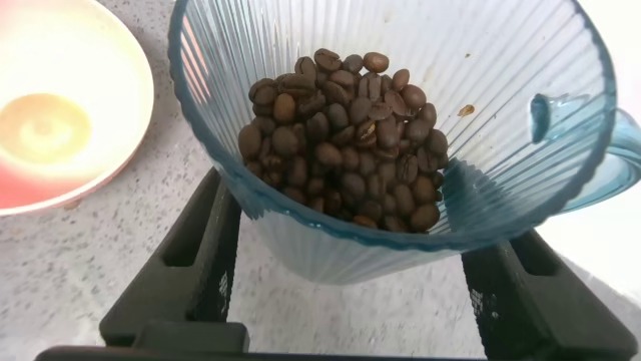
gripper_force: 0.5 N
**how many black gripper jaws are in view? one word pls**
Two

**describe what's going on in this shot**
A clear bluish ribbed container with a handle holds a pile of dark roasted coffee beans, between the black jaws of the gripper. Below is a speckled light grey surface, and a pinkish-orange and cream round dish is partly visible at the left edge.

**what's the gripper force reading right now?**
0.5 N

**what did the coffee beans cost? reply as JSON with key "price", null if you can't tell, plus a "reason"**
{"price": null, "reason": "can't tell the price from a photo"}

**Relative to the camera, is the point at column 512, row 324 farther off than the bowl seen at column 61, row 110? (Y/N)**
N

